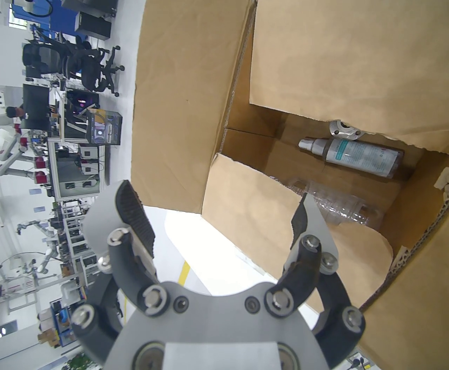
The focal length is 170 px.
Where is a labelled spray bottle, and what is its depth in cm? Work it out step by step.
Location: (354, 157)
Endpoints: (346, 166), (352, 141)
Apparent size = √((352 - 346)² + (166 - 141)²) = 26 px
True size ≈ 3.8 cm
Depth = focal length · true size / apparent size = 170 · 3.8 / 26 = 24.8 cm
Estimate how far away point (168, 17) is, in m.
0.184
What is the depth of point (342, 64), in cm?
14.9
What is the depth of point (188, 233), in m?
0.616
